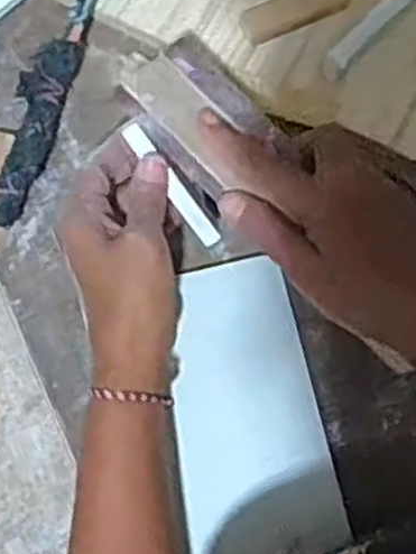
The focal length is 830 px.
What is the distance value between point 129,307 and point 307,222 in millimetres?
94

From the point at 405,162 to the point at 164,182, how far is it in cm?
16.3

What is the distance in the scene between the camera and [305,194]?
0.39 metres

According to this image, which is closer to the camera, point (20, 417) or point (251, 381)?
point (251, 381)

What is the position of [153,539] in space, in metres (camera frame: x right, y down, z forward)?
(-0.025, 0.121, 0.388)

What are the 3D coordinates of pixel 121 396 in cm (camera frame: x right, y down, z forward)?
(-4.1, 5.7, 39.9)

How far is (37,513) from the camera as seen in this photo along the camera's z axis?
529 mm

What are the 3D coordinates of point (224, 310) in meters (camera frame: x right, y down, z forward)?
(0.010, 0.019, 0.480)

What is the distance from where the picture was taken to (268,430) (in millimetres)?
473

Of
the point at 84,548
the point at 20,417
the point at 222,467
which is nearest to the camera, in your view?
the point at 84,548

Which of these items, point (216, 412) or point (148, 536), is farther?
point (216, 412)

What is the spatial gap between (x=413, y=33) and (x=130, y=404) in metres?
0.28

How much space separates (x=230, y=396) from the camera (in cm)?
47.6

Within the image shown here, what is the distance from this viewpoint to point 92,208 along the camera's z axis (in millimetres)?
417

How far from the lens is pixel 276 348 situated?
47.8 cm

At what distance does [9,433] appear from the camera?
539 mm

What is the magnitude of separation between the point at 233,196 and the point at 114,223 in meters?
0.06

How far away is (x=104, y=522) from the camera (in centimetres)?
38.7

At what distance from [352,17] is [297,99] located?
0.202ft

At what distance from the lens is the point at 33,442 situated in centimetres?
53.6

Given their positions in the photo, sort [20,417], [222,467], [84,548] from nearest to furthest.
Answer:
[84,548] < [222,467] < [20,417]

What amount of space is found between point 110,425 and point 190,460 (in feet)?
0.29

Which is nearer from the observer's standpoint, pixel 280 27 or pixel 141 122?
pixel 141 122
